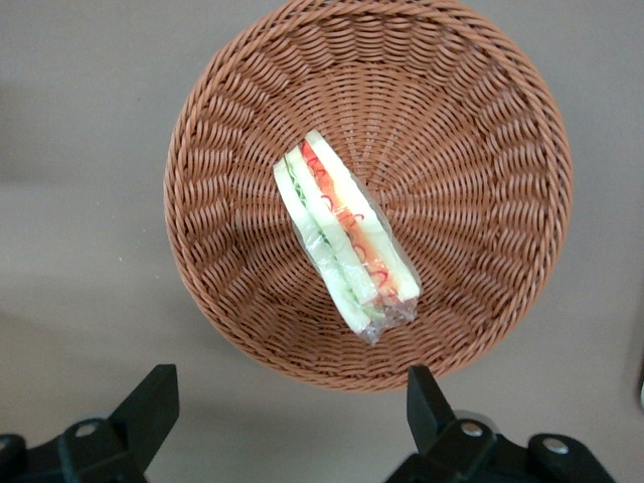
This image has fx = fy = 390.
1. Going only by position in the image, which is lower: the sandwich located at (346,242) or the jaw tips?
the jaw tips
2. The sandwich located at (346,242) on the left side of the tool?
no
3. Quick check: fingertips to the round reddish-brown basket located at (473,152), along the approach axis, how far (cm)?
16.4 cm
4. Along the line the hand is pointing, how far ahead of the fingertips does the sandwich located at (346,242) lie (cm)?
7.7 cm
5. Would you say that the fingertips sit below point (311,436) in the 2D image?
no
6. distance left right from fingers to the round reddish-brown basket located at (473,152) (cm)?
right: 13.1 cm
